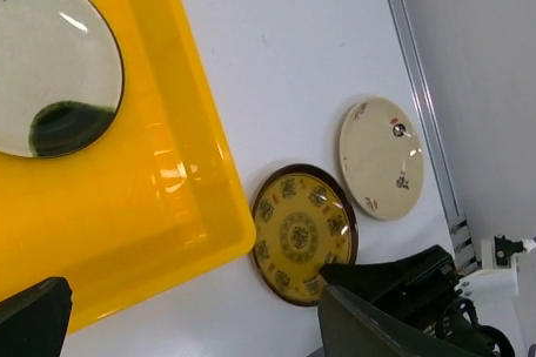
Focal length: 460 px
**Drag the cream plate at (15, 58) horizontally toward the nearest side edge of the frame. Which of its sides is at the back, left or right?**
right

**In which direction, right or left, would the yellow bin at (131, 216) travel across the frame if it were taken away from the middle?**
left

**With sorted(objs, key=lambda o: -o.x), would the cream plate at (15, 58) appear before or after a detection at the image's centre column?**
after

